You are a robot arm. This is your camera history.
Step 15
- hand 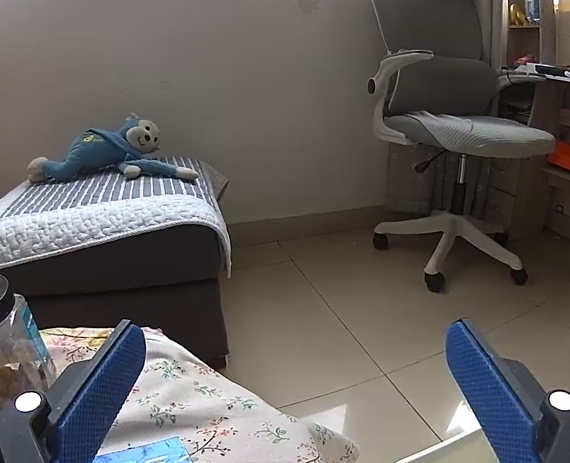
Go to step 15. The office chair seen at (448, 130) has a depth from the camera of 0.872 m.
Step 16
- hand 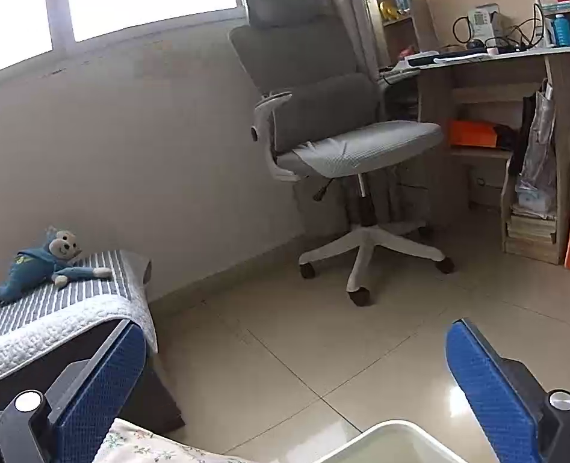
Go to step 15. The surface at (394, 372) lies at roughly 0.757 m from the camera.
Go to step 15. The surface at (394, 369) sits 0.765 m from the camera.
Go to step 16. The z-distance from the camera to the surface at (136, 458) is 0.457 m.
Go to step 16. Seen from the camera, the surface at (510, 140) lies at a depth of 1.241 m.
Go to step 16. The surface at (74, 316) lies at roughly 0.671 m from the camera.
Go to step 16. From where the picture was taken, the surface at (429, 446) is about 0.368 m away.
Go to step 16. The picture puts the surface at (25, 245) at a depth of 1.081 m.
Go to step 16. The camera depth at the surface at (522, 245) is 1.110 m.
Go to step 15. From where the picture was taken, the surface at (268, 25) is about 1.106 m away.
